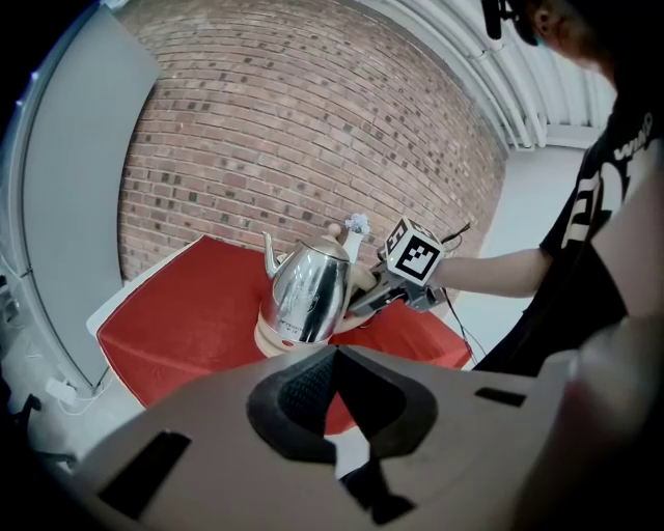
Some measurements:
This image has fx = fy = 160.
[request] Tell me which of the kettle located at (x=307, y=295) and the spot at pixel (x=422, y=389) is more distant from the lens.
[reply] The kettle located at (x=307, y=295) is more distant.
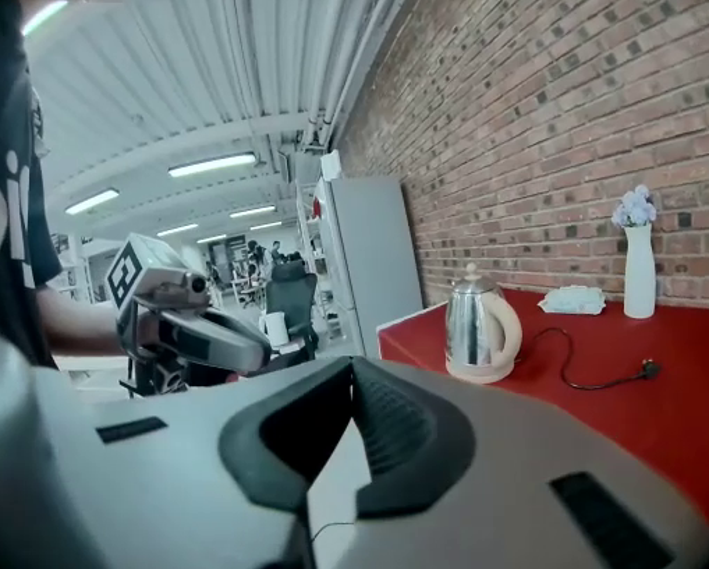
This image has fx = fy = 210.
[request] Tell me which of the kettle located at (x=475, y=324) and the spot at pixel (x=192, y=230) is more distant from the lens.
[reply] The spot at pixel (x=192, y=230) is more distant.
